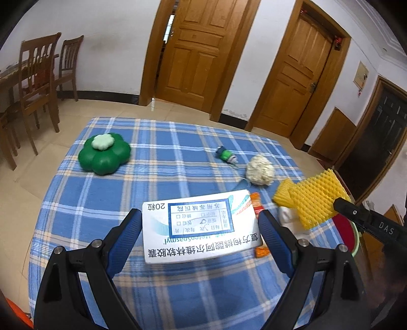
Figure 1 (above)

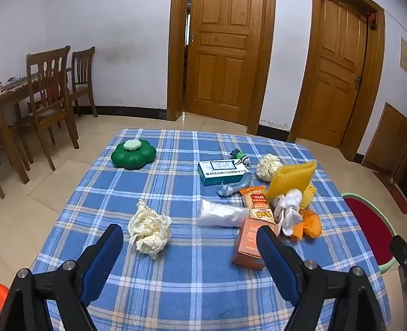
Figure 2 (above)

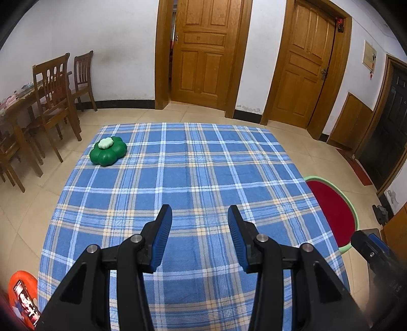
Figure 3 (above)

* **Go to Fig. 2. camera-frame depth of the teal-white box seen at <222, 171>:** 13.5 inches
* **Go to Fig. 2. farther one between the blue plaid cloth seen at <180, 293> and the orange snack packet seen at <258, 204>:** The orange snack packet
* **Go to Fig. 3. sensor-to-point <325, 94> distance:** 57.2 inches
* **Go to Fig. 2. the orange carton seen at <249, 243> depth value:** 7.6 inches
